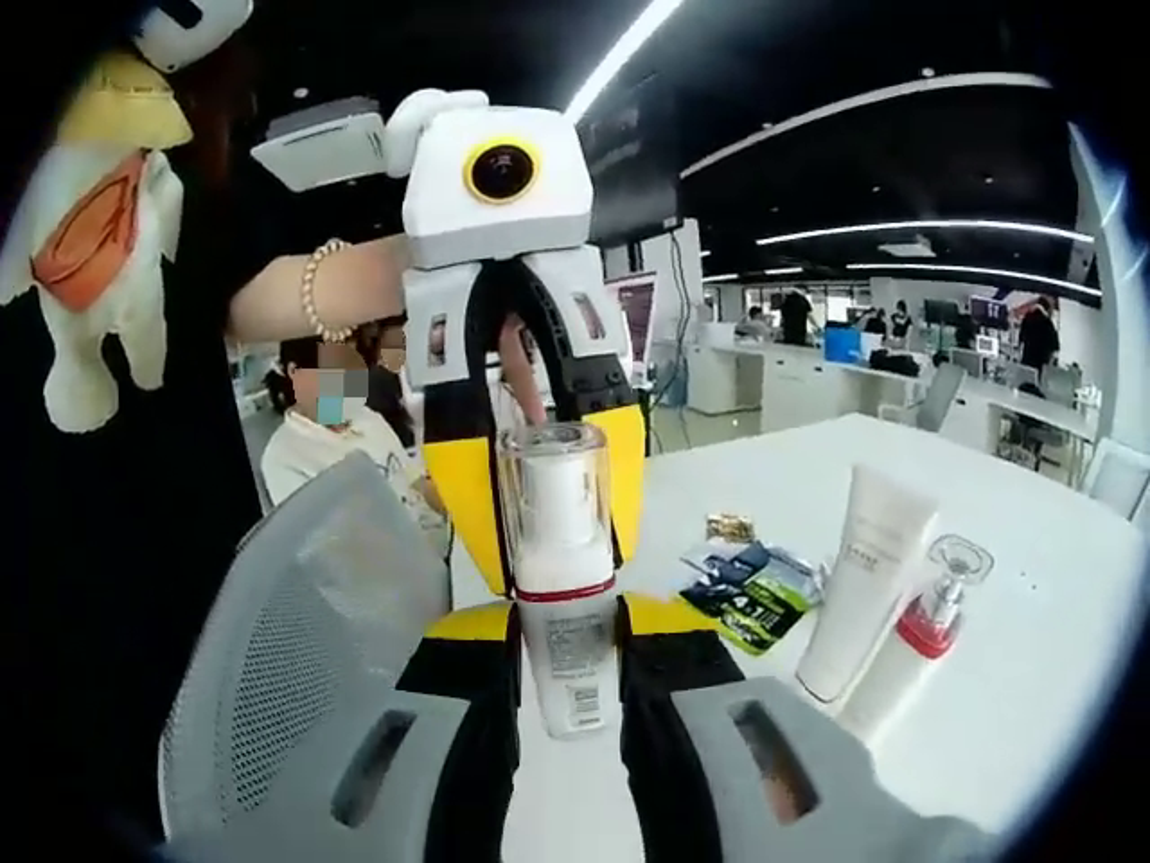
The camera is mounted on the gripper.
**Question:** Looking at the bottle at (x=552, y=466), how wide is it?
**Answer:** 2.7 centimeters

**Question:** Determine the distance from the white tube at (x=888, y=525) to the bottle at (x=552, y=466).
**Answer:** 17.9 centimeters

**Question:** The white tube at (x=888, y=525) or the bottle at (x=552, y=466): which one is nearer the camera?
**Answer:** The bottle

